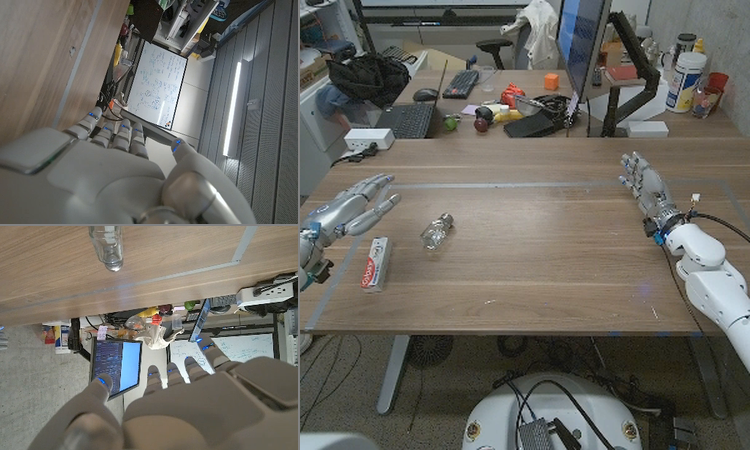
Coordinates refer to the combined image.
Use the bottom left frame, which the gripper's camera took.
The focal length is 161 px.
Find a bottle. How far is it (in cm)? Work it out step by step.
Pixel: (105, 233)
Edge pixels: (91, 238), (122, 237)
Size in the image = √((122 - 91)² + (238 - 237)²) = 31 px
True size ≈ 3.8 cm
Distance = focal length × true size / size in the image = 161 × 3.8 / 31 = 19.7 cm
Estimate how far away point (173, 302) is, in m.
0.66
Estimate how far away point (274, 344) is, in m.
1.81
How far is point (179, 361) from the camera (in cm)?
215.5
